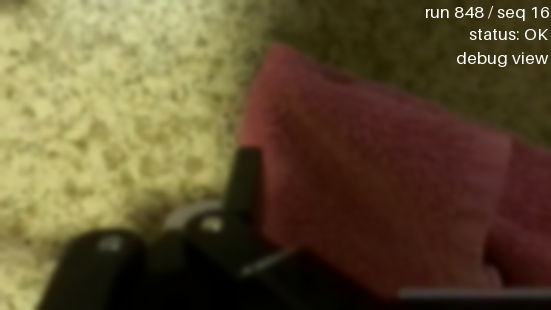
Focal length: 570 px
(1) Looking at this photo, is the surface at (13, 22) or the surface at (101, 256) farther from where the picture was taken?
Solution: The surface at (13, 22).
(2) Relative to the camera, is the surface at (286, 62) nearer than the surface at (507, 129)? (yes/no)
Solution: Yes.
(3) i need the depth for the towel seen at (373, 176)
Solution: Approximately 19.4 cm.
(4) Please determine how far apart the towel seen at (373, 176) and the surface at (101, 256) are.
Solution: Approximately 11.0 cm.
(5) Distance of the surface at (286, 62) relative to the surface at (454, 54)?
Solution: Approximately 7.2 cm.
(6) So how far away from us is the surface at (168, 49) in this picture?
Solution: Approximately 20.5 cm.
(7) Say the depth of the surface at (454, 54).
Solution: Approximately 22.0 cm.
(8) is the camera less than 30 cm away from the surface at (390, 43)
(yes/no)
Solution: Yes.
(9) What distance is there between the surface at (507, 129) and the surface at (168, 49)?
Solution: Approximately 13.8 cm.
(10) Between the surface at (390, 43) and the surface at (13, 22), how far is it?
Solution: Approximately 13.4 cm.
